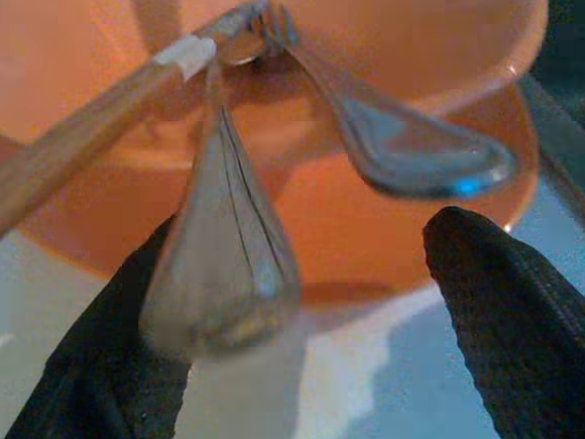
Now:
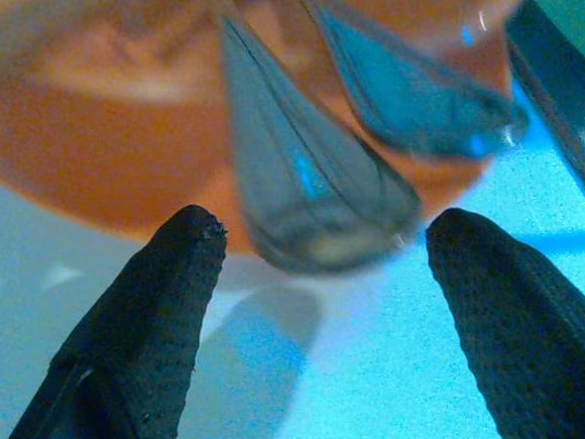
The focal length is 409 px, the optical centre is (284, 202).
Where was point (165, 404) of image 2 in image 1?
on the gripper
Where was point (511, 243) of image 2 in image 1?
on the gripper
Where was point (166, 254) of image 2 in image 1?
on the gripper
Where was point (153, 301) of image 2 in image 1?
on the gripper
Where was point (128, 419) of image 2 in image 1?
on the gripper
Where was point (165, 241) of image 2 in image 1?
on the gripper
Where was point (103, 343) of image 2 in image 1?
on the gripper
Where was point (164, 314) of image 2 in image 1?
on the gripper
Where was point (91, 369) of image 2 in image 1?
on the gripper
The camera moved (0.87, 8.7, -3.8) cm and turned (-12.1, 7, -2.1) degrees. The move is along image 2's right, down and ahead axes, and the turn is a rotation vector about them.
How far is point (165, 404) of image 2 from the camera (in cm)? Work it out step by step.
In image 1: it moves with the camera, so can't triangulate
Depth ≈ 7.0 cm
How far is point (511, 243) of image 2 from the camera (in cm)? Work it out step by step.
In image 1: it moves with the camera, so can't triangulate
Depth ≈ 7.9 cm
